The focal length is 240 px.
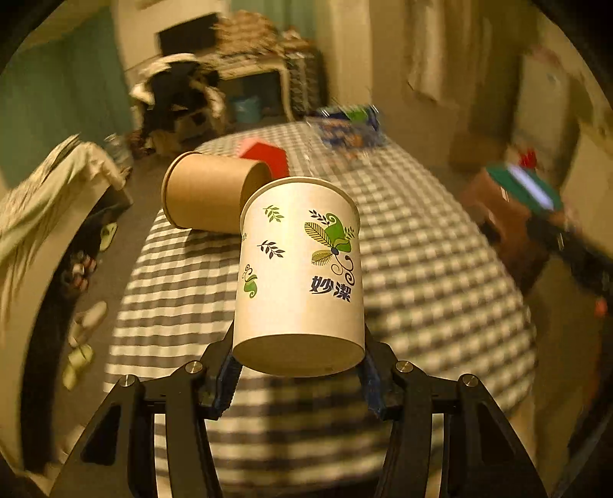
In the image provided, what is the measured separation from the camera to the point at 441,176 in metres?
1.20

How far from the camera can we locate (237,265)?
209 millimetres

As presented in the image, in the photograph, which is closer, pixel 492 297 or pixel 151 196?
pixel 492 297

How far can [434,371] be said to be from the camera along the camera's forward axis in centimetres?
12.7

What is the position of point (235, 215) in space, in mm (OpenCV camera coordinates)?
(-53, -40, 191)

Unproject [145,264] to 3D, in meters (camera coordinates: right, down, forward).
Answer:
(-0.171, 0.002, 0.225)

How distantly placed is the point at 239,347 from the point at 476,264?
0.706ft

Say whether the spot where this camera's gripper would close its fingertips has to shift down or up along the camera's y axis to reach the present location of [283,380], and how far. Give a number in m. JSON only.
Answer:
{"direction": "down", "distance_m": 0.041}

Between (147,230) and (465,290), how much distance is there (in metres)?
1.39

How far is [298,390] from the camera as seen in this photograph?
13.3cm

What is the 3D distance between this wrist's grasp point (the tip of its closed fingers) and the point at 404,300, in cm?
9.0

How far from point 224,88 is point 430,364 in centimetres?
277.5

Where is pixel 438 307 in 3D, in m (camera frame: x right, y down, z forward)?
(0.109, 0.035, 0.159)

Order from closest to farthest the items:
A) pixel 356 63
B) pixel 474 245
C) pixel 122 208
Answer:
pixel 474 245, pixel 356 63, pixel 122 208

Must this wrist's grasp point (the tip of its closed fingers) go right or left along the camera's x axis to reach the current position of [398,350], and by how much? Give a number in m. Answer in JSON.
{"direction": "right", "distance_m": 0.068}

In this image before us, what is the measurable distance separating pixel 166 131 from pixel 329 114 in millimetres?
1751

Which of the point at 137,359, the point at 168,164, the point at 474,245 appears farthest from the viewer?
the point at 168,164

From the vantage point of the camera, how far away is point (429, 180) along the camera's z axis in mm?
271

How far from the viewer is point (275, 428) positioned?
0.12 metres

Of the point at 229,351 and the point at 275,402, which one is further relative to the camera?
the point at 275,402

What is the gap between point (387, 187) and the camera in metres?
0.27

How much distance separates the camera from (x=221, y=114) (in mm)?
1533

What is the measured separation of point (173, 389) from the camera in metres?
0.06

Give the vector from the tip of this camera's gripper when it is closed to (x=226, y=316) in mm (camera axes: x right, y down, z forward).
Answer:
(-56, 8, 45)

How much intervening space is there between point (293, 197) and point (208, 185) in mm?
119

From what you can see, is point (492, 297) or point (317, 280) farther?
point (492, 297)
